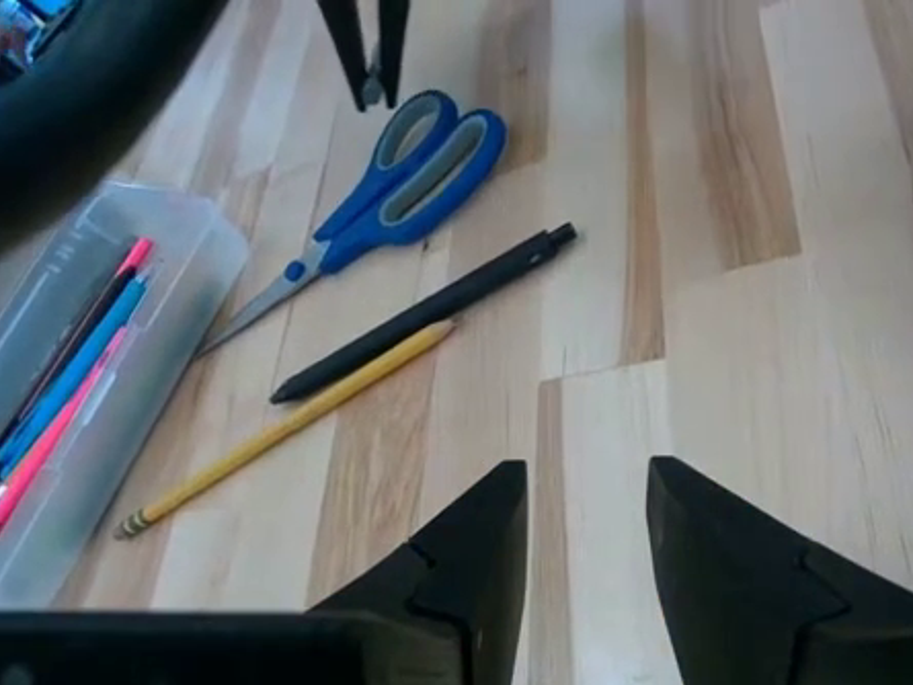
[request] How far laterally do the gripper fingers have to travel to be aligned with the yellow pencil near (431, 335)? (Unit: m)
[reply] left 0.048
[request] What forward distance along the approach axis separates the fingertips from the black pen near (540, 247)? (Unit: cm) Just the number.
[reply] 14.7
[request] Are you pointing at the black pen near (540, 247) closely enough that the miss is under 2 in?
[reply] Yes
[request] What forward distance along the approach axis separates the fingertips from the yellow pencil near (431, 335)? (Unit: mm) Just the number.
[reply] 144
